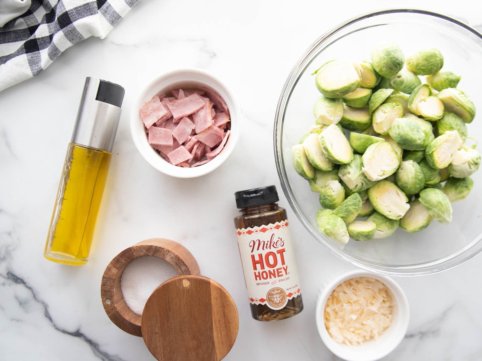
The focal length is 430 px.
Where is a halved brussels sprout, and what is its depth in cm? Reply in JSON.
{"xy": [337, 78], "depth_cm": 38.5}
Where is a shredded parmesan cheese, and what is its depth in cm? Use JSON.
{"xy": [358, 310], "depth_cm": 45.2}
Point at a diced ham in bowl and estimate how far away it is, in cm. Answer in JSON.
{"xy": [187, 125], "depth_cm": 43.1}
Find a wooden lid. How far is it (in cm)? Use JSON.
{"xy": [190, 322], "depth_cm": 41.4}
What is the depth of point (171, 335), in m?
0.416
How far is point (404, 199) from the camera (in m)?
0.394
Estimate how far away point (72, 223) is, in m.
0.451
